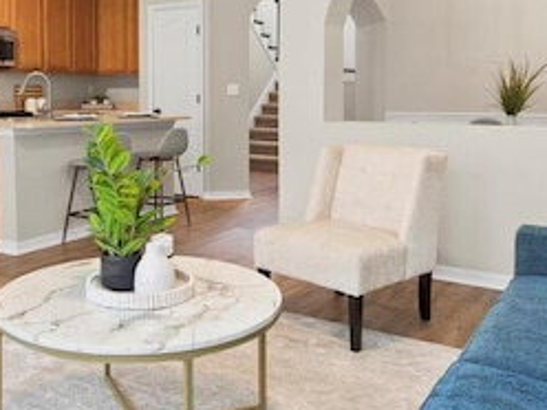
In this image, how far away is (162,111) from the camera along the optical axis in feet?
23.5

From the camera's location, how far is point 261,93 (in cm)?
1012

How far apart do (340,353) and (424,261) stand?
690mm

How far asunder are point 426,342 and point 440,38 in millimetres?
4754

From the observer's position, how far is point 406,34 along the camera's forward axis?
24.0 feet

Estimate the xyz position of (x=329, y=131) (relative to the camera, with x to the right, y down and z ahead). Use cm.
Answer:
(35, -50, 433)

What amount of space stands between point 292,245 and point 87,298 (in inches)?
53.0

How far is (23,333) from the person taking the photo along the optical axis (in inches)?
69.1

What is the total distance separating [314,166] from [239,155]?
8.97 ft

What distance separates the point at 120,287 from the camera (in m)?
2.04

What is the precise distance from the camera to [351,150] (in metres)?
3.61

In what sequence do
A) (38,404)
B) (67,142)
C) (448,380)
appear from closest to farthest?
(448,380) < (38,404) < (67,142)

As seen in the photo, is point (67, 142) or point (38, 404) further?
point (67, 142)

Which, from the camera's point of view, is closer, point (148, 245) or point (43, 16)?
point (148, 245)

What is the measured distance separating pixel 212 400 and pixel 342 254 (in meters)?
0.87

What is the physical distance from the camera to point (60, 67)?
731 centimetres

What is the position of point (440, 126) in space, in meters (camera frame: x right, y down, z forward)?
(1.00, -0.50, 4.15)

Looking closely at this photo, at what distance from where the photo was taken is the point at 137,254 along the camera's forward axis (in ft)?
6.76

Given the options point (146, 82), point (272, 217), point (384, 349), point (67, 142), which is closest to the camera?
point (384, 349)

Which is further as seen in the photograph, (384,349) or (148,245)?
(384,349)

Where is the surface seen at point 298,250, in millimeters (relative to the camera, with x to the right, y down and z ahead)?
(103, 197, 3166)

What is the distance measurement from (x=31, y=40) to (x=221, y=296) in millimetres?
5756

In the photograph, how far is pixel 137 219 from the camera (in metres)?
2.02
